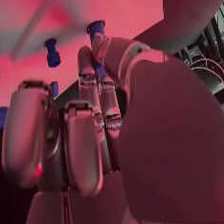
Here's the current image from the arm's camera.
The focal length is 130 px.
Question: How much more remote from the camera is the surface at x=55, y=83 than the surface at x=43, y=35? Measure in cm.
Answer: From the viewpoint, the surface at x=55, y=83 is farther than the surface at x=43, y=35 by approximately 10.3 cm.

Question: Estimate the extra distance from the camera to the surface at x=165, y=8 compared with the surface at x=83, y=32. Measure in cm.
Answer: Behind the surface at x=83, y=32, at a greater camera distance, sits the surface at x=165, y=8, by 2.7 cm.

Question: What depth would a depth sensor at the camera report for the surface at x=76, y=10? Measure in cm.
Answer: The z-distance from the camera to the surface at x=76, y=10 is 9.6 cm.

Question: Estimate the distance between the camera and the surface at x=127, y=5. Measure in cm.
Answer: The distance from the camera to the surface at x=127, y=5 comes out to 12.2 cm.

